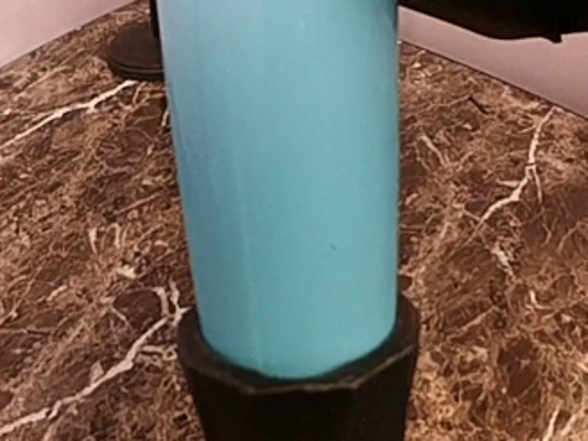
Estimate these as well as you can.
estimated depth of the spot at column 117, row 328 ... 34.4 centimeters
estimated depth of the spot at column 551, row 431 ... 29.9 centimeters
estimated depth of the spot at column 495, row 17 ... 11.6 centimeters
estimated depth of the spot at column 434, row 167 ... 46.0 centimeters
